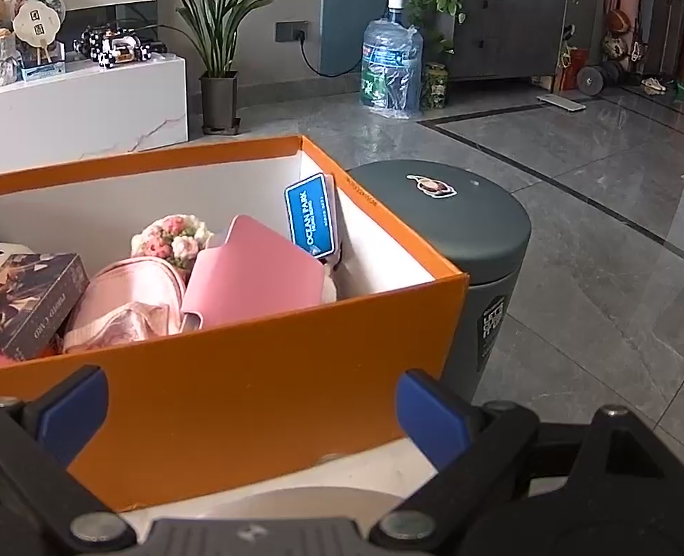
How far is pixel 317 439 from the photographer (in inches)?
10.77

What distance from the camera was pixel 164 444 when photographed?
0.742 feet

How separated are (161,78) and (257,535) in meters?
1.731

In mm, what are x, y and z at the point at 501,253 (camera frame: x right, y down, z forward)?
(172, -25, 546)

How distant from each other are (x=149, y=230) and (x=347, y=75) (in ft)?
7.359

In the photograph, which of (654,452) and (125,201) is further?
(125,201)

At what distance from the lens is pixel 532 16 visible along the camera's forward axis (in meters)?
2.551

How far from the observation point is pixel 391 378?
27.2cm

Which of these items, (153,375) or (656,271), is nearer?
(153,375)

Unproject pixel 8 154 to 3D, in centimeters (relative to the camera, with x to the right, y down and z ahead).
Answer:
(-100.2, -37.4, 133.5)

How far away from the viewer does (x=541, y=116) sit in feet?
8.233

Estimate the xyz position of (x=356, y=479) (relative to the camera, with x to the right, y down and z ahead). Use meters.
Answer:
(0.011, 0.114, 0.286)

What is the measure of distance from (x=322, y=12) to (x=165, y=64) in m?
0.899

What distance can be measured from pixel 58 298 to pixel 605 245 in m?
1.495

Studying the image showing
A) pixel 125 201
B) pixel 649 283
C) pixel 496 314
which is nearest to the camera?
pixel 125 201

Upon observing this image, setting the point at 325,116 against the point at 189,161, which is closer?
the point at 189,161

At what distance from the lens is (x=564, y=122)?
248.0 centimetres

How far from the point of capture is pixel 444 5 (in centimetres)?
214.6

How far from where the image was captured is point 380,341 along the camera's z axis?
0.824 ft

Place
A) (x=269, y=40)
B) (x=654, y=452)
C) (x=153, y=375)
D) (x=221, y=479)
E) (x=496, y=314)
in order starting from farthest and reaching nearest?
(x=269, y=40), (x=496, y=314), (x=221, y=479), (x=153, y=375), (x=654, y=452)

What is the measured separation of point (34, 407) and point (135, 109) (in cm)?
167.5

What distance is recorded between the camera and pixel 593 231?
147.8cm

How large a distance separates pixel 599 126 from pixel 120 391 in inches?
114.41
